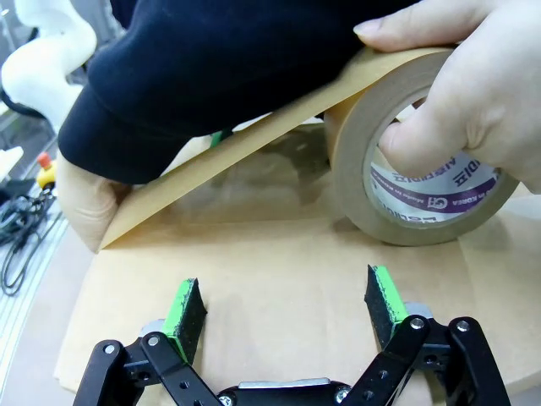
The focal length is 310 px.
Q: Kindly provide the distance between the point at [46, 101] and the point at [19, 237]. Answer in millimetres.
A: About 350 millimetres.
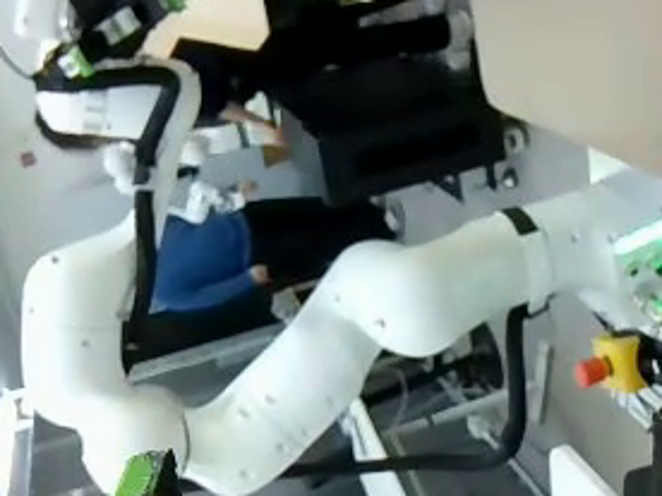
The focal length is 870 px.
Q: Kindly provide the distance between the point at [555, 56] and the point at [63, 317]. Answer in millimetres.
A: About 565 millimetres.
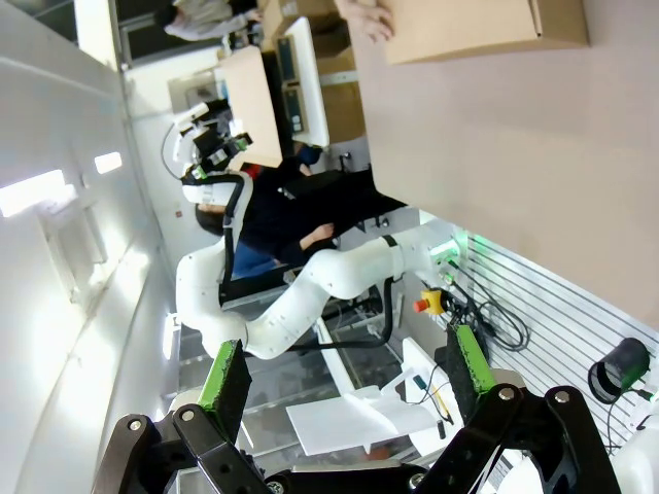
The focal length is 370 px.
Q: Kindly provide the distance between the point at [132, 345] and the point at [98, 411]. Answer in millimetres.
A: About 1155 millimetres.
